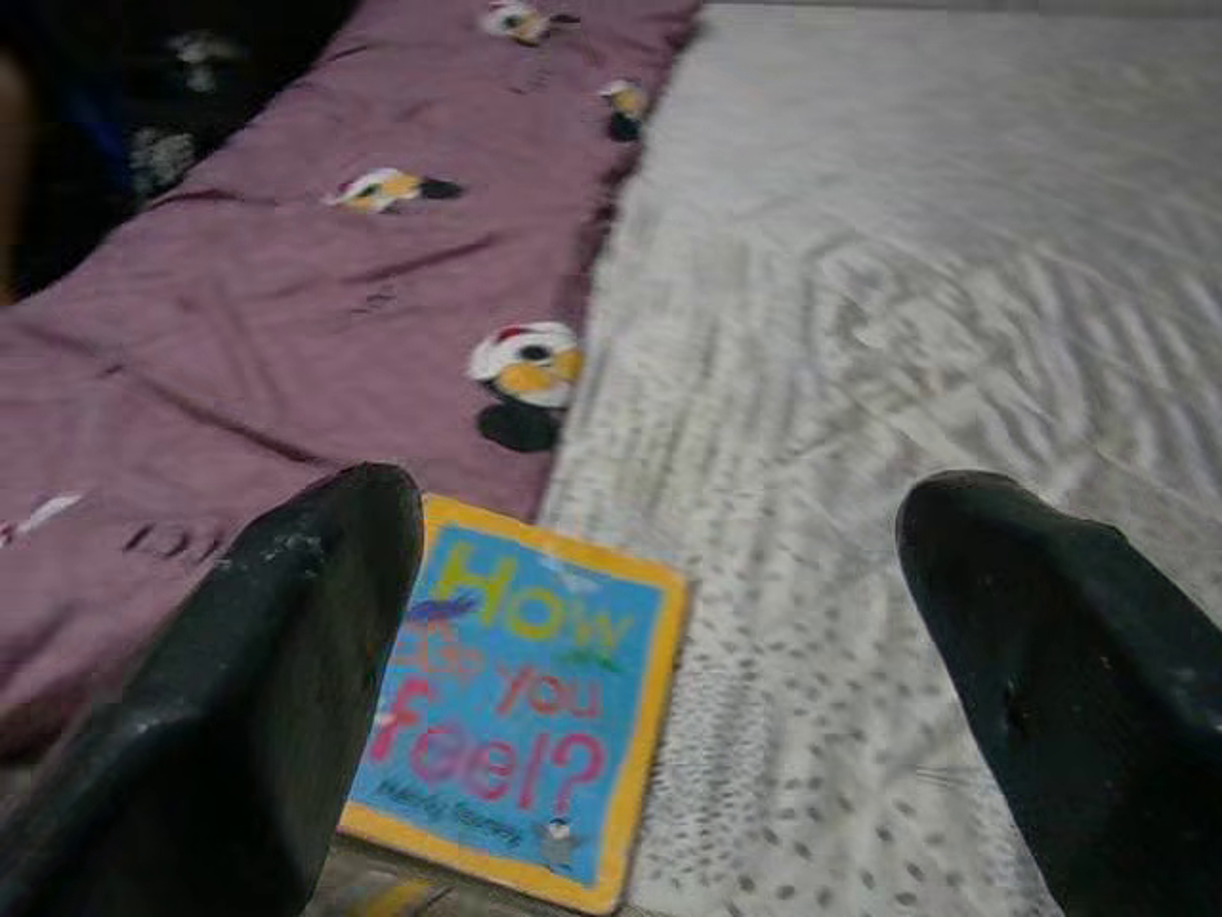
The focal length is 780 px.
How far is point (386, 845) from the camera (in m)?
0.330
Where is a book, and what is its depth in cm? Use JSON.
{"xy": [503, 772], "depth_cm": 35.7}
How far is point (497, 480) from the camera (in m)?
0.487
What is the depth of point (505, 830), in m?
0.341
